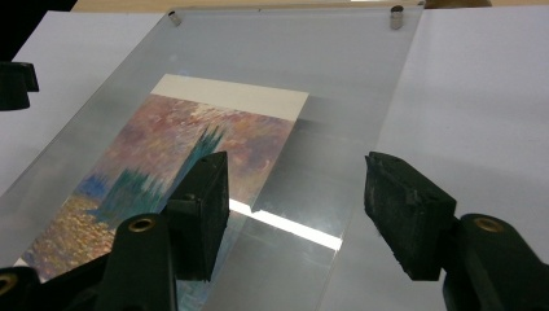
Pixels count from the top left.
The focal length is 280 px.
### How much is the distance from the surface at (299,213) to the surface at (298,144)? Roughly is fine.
47 millimetres

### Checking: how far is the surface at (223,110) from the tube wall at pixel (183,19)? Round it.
I'd need a view that shows the tube wall, and this one doesn't.

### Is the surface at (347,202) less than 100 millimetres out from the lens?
No

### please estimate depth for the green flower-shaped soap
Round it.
No green flower-shaped soap in view, so I can't say.

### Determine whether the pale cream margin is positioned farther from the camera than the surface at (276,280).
Yes

